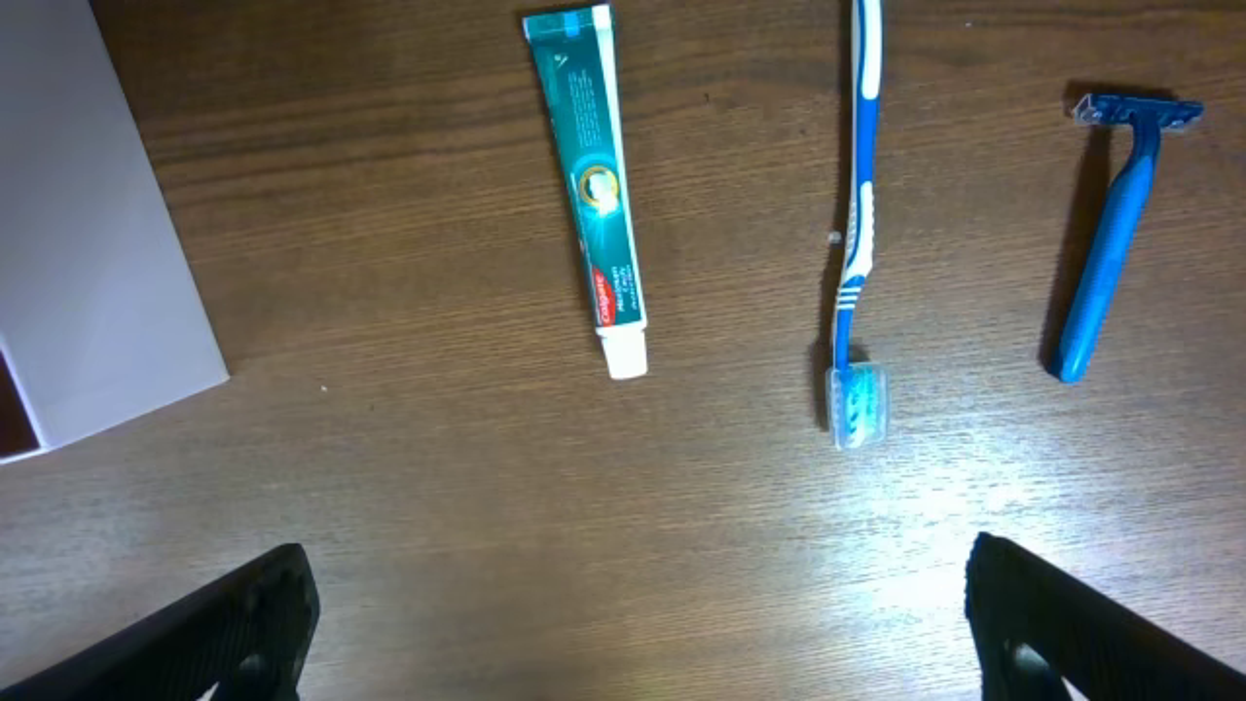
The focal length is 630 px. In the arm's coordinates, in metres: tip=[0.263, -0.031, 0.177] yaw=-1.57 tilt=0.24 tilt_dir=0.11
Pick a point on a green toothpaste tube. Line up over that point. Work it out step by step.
Green toothpaste tube: at (569, 36)
Spot straight below the gripper: (630, 355)
Offset right in the image ≈ -0.026 m
Offset up in the image ≈ 0.125 m
Image right, in the arm's axes = (cos(yaw), sin(yaw)) = (cos(-1.57), sin(-1.57)) = (0.001, -1.000)
Image up, in the arm's axes = (-sin(yaw), cos(yaw)) = (1.000, 0.001)
Move = offset right × image right + offset up × image up = -0.026 × (0.001, -1.000) + 0.125 × (1.000, 0.001) = (0.125, 0.026) m
Goal = tip + move = (0.263, -0.031) + (0.125, 0.026) = (0.388, -0.005) m
Length of the move = √(0.125² + 0.026²) = 0.128 m
Already lined up (within 0.02 m)? 0.128 ≥ 0.02, so no
